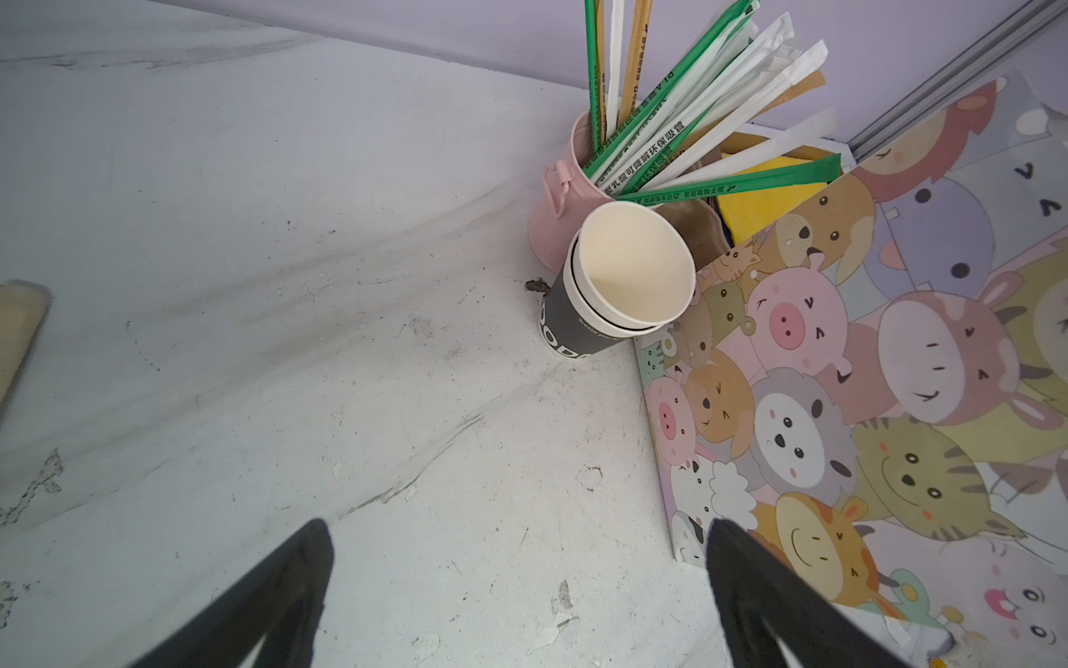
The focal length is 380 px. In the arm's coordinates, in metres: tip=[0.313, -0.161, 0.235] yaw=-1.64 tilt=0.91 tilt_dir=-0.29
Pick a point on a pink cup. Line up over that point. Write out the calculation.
Pink cup: pixel (573, 196)
Spot straight below the gripper: (442, 520)
Gap right in the picture ~ 0.076 m
Gap up in the picture ~ 0.220 m
Picture right, in the arm's axes = (cos(yaw), sin(yaw)) = (cos(-1.64), sin(-1.64)) = (-0.069, -0.998)
Picture up, in the arm's axes = (-sin(yaw), cos(yaw)) = (0.998, -0.069)
Move = gap right * picture right + gap up * picture up = 0.076 * (-0.069, -0.998) + 0.220 * (0.998, -0.069) = (0.214, -0.091) m
New position = tip + move = (0.313, -0.161) + (0.214, -0.091) = (0.527, -0.252) m
Distance to move = sqrt(0.214**2 + (-0.091)**2) = 0.233 m
Lined up before the move (within 0.02 m)? 0.233 >= 0.02, so no
